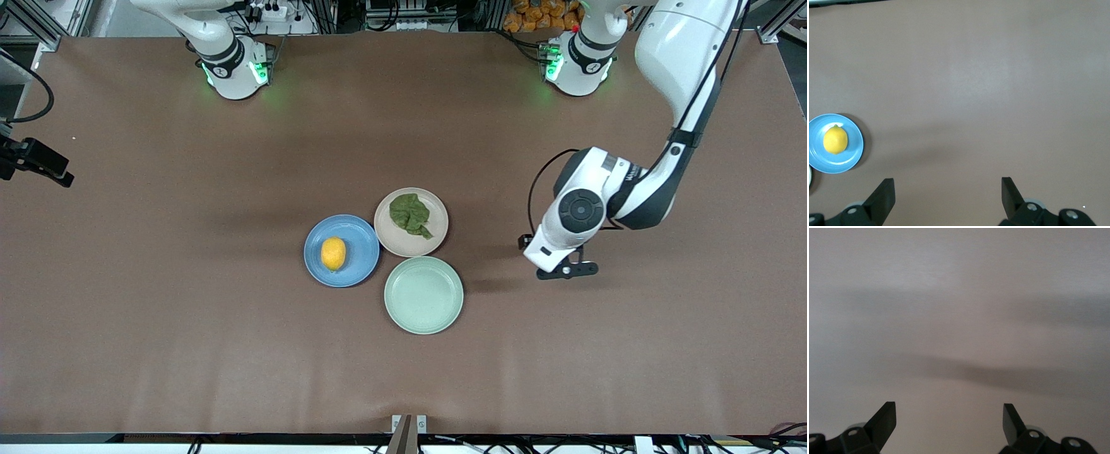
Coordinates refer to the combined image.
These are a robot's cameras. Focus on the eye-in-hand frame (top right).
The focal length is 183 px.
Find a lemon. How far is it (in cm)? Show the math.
Location: (835, 140)
Edges: (826, 131), (844, 149)
Apparent size = √((844 − 826)² + (149 − 131)²) = 25 px
Real size ≈ 7.6 cm
Depth = focal length × real size / apparent size = 183 × 7.6 / 25 = 55.6 cm
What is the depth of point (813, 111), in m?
0.607
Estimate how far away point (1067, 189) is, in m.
0.656
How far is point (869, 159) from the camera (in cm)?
62.5
